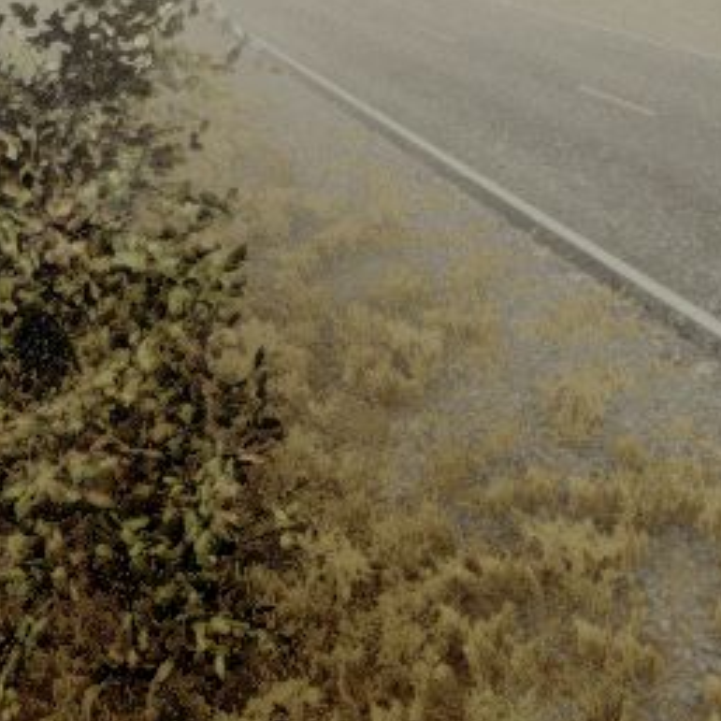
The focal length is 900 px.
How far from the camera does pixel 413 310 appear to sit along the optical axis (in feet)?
32.0

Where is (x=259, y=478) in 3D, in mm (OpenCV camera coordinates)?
(-863, 954, 7611)

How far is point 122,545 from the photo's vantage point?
180 inches

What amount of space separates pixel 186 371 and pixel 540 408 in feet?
13.3

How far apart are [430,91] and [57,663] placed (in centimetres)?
1358

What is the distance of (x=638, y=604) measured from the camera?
20.4ft

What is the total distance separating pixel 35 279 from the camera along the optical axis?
471cm

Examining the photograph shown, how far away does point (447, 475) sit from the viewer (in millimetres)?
7152

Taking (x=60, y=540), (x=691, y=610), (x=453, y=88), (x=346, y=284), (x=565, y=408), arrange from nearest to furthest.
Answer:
(x=60, y=540) → (x=691, y=610) → (x=565, y=408) → (x=346, y=284) → (x=453, y=88)

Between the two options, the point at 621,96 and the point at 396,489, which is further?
the point at 621,96

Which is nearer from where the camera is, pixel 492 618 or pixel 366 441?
pixel 492 618

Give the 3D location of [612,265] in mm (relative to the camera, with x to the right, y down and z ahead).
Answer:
(2851, -1131, 10243)

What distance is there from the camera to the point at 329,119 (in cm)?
1669

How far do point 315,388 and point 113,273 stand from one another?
4.19m

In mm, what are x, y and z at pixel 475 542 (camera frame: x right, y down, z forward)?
(781, 1227, 6331)

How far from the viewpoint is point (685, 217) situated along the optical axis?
11045mm

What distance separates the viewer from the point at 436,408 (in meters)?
8.35

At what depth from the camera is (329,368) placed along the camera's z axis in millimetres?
9154

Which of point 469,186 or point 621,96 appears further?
point 621,96

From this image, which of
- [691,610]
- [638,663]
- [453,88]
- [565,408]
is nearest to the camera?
[638,663]

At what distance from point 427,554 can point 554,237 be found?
5620 millimetres

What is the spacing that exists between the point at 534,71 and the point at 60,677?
14.8 meters

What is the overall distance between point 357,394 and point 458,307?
5.18 ft
